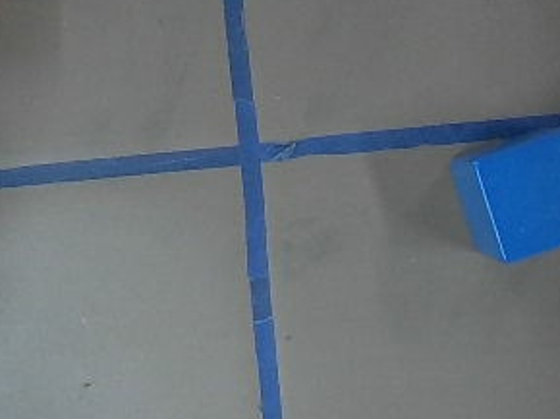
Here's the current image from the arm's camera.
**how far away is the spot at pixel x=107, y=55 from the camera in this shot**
about 44.5 cm

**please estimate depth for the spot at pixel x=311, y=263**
about 45.4 cm

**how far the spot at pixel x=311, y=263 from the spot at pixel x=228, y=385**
about 7.6 cm

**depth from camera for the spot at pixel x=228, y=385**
about 45.6 cm

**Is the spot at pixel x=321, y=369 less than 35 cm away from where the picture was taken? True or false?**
false

